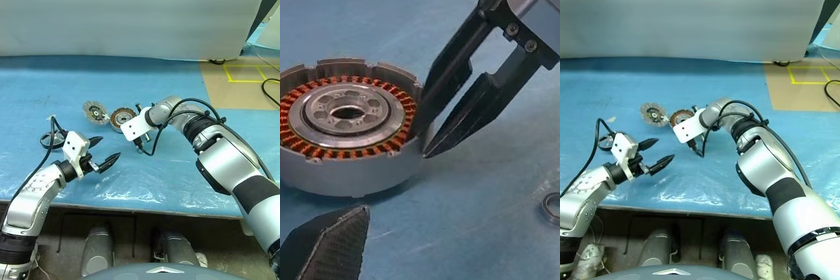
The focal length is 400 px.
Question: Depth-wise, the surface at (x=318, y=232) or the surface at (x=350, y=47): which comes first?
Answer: The surface at (x=318, y=232)

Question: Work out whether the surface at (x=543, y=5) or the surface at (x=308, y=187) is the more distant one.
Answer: The surface at (x=308, y=187)

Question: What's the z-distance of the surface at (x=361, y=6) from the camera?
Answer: 415 millimetres

